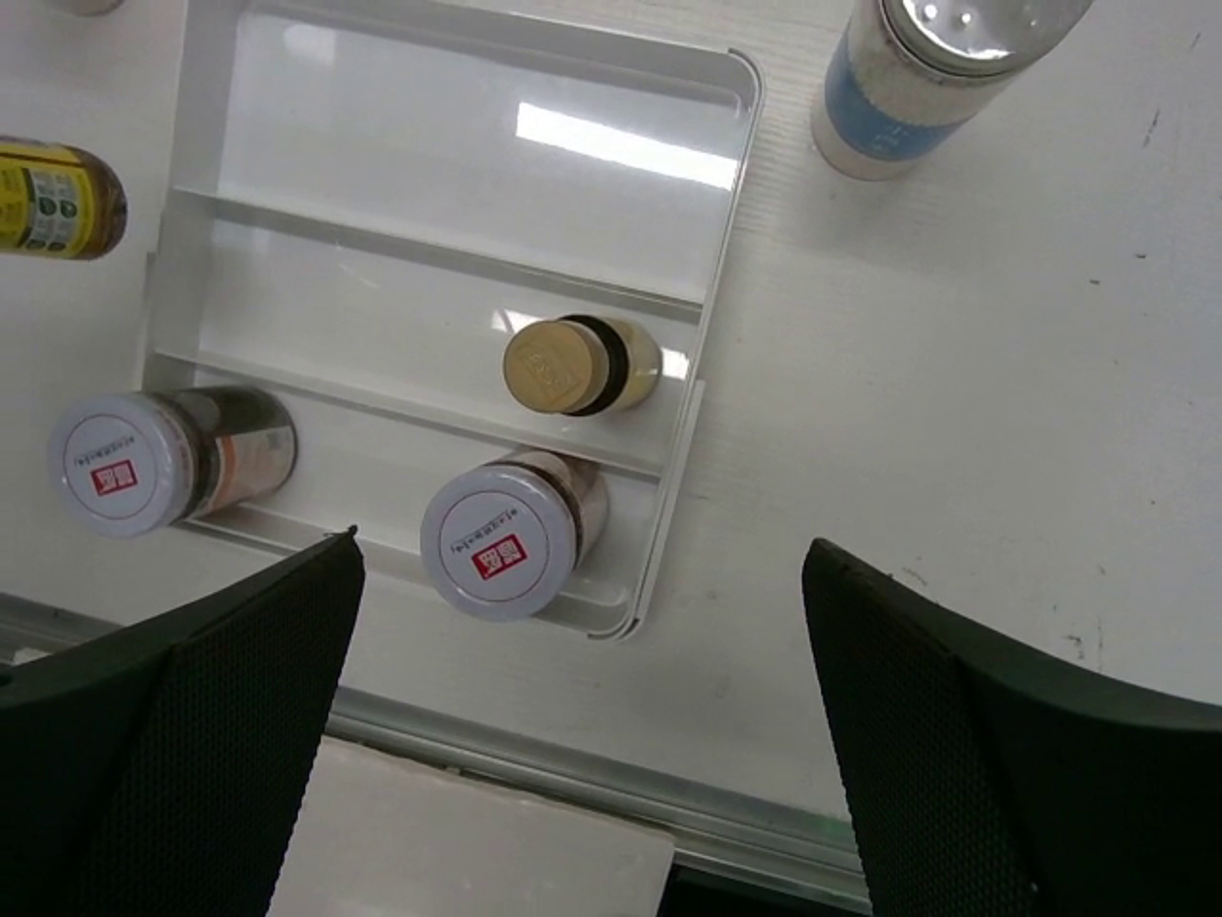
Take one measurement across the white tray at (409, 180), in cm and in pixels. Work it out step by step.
Physical span: about 26.9 cm
Edge pixels: (153, 260), (699, 350)
Span in the image = sqrt((699 - 153)^2 + (350 - 260)^2) = 553 px
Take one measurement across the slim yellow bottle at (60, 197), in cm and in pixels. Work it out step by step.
Physical span: about 3.8 cm
Edge pixels: (54, 257), (66, 147)
Span in the image = sqrt((66 - 54)^2 + (257 - 147)^2) = 111 px
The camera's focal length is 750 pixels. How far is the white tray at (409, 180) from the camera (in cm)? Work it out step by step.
Depth = focal length * physical span / span in the image = 750 * 26.9 / 553 = 36.5 cm
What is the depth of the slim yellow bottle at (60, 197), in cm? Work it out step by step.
Depth = focal length * physical span / span in the image = 750 * 3.8 / 111 = 25.7 cm
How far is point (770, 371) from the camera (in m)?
0.37
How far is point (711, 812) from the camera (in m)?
0.41
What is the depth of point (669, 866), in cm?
41.4
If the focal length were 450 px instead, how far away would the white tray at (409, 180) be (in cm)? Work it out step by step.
Depth = focal length * physical span / span in the image = 450 * 26.9 / 553 = 21.9 cm
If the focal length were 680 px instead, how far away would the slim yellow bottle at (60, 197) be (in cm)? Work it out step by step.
Depth = focal length * physical span / span in the image = 680 * 3.8 / 111 = 23.3 cm
